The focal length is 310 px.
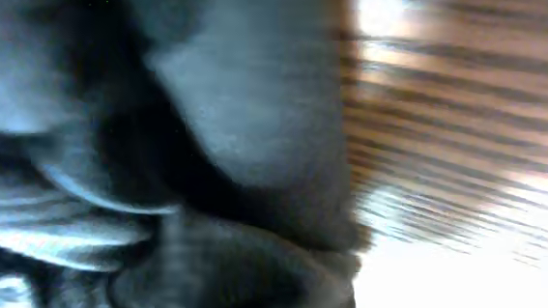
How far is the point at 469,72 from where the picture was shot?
4.9 cm

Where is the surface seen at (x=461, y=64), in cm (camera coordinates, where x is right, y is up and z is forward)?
(3.0, 1.4, 4.9)

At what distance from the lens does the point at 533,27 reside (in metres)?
0.042

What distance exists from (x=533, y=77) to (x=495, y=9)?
0.50 inches

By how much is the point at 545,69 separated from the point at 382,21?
2.4cm

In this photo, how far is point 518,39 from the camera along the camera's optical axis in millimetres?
43

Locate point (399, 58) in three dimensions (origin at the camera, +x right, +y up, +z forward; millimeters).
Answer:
(21, 16, 52)

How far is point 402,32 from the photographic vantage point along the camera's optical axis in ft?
0.162

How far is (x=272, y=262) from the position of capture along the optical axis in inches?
3.28

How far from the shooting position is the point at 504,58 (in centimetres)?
4.6

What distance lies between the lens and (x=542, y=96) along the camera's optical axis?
0.047 metres

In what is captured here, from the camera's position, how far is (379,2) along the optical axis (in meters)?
0.048

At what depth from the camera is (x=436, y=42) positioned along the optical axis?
48mm

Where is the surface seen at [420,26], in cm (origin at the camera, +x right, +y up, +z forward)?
(2.3, 2.0, 4.7)
